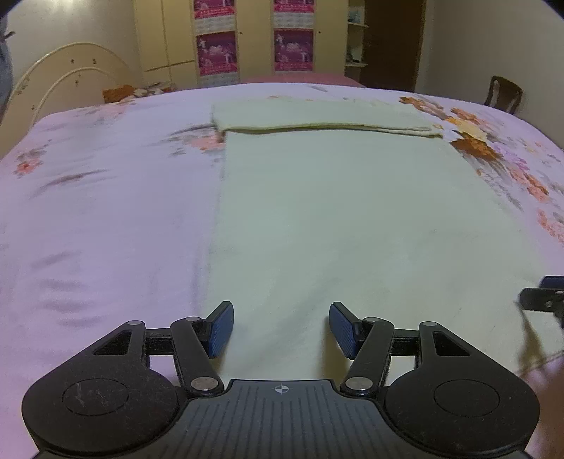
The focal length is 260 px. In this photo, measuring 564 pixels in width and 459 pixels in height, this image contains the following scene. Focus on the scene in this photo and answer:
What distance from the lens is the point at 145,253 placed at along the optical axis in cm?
20.6

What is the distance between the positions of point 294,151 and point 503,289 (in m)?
0.275

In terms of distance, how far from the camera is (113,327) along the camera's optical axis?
15.7 cm

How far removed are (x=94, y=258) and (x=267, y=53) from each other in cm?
266.4

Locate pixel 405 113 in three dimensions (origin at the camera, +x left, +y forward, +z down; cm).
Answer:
(-23.8, 43.5, -25.9)

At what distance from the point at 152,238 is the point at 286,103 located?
377 mm

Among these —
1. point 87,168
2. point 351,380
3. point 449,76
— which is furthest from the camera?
point 449,76

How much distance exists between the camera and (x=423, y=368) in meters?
0.062

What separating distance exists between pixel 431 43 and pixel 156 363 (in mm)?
3906

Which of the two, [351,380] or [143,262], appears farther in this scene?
[143,262]

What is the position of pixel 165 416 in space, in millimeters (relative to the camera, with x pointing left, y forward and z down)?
(27, 46, 38)

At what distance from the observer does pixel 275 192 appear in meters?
0.256

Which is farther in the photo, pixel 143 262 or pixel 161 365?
pixel 143 262

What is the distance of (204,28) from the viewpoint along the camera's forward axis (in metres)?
1.803

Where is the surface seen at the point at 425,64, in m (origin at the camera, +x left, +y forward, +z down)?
(-1.847, 2.495, -2.367)

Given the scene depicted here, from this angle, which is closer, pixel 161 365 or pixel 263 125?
pixel 161 365

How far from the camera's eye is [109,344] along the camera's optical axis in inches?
2.96

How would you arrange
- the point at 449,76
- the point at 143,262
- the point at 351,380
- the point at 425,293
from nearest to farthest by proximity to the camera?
the point at 351,380 < the point at 425,293 < the point at 143,262 < the point at 449,76

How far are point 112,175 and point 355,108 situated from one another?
426 millimetres

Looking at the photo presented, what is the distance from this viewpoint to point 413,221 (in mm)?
225

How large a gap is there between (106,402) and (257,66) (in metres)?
2.803

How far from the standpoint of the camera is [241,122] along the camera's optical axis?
0.374 meters

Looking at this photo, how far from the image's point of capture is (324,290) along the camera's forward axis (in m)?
0.177
